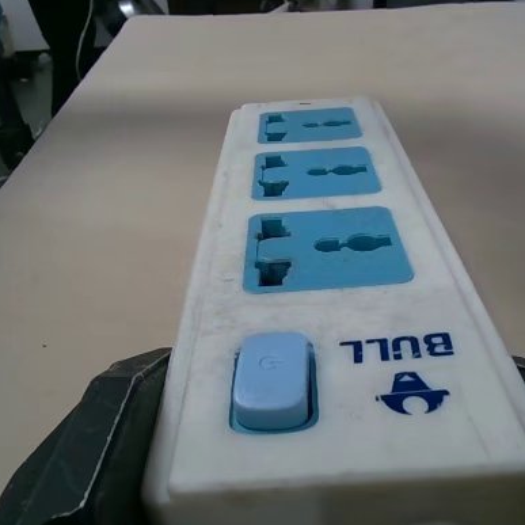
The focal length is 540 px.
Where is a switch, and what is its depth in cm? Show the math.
Location: (270, 398)
Edge pixels: (234, 382), (311, 382)
Apparent span = 311 - 234 = 77 px
Real span: about 1.0 cm
Distance = focal length * real span / apparent span = 540 * 1.0 / 77 = 7.0 cm
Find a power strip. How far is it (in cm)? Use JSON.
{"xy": [352, 432], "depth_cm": 6.9}
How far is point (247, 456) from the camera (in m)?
0.07
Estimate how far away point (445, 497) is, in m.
0.07
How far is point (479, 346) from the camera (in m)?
0.08
